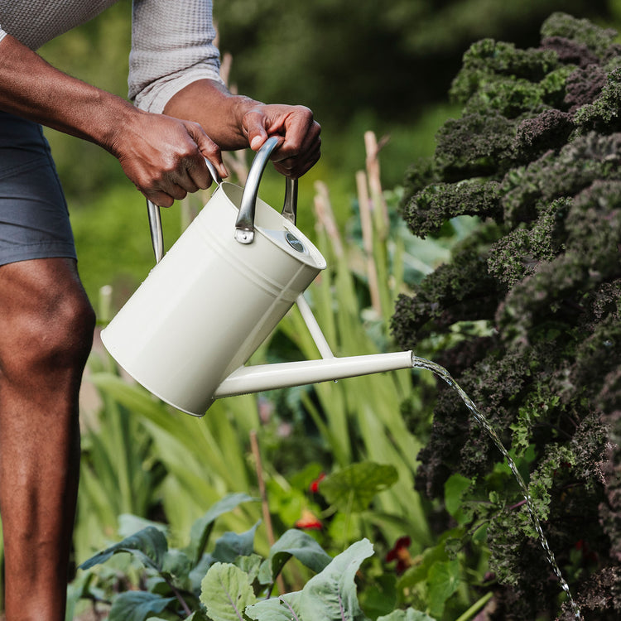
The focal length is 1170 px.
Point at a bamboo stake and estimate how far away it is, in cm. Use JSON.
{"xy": [368, 238], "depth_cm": 245.3}
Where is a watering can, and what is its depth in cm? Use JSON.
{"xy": [228, 303], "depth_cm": 133.9}
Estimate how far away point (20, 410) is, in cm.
146.7
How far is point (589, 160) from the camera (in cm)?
115.3
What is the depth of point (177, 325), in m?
1.35
